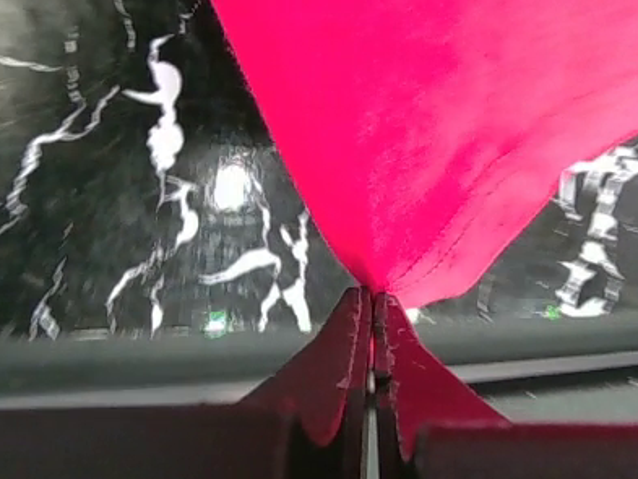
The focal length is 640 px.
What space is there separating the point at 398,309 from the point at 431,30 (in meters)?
0.085

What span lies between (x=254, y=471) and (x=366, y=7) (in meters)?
0.151

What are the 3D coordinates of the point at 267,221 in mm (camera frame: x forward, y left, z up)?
(191, 15, 5)

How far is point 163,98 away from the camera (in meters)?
0.164

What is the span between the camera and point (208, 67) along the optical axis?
16.3 cm

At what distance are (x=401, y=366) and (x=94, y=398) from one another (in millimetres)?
143

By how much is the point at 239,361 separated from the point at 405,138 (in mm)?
93

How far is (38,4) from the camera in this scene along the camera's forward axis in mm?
146

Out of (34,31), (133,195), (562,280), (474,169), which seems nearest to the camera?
(34,31)

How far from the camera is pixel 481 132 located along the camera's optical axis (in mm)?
192

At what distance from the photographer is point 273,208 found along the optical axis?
0.189 meters

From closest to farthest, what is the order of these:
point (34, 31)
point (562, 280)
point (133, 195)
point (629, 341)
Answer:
point (34, 31), point (133, 195), point (562, 280), point (629, 341)

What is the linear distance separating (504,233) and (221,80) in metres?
0.109

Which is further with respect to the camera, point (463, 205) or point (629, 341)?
point (629, 341)

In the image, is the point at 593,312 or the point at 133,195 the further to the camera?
the point at 593,312

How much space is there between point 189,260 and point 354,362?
103 mm

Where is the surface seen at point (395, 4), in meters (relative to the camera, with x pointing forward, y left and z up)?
(0.166, -0.020, 0.063)

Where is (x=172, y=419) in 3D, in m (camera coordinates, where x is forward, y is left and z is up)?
(0.035, 0.008, -0.010)

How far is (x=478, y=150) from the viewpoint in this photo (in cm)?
19.5

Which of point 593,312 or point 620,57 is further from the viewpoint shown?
point 593,312

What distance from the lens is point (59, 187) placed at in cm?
16.9

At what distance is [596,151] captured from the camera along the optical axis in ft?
0.689

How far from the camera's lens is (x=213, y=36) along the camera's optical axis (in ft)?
0.522
